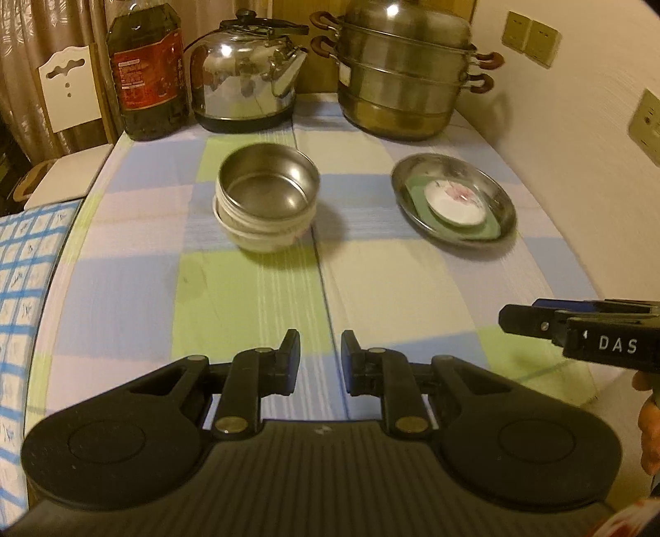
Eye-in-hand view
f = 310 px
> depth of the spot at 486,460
4.4 cm
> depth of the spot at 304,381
29.1 cm
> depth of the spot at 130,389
6.7 cm
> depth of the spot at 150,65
40.8 cm
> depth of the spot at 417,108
50.2 cm
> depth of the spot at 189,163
49.0 cm
